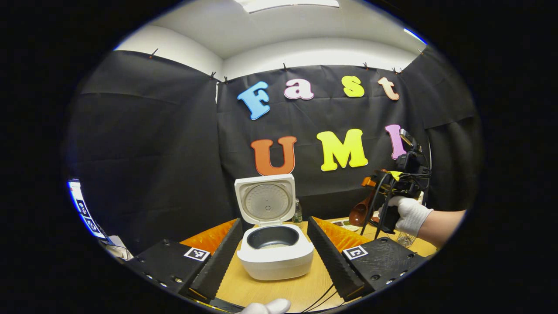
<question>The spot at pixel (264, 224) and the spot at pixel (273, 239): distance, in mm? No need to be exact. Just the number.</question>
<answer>86</answer>
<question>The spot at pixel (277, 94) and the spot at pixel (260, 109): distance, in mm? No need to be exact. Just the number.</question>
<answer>175</answer>
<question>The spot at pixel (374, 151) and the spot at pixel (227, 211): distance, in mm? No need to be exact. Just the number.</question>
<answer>1146</answer>
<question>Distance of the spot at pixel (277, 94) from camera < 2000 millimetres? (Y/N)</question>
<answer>Y.</answer>
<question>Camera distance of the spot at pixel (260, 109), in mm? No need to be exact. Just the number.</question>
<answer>942</answer>
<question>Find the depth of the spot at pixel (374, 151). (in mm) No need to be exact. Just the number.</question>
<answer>798</answer>
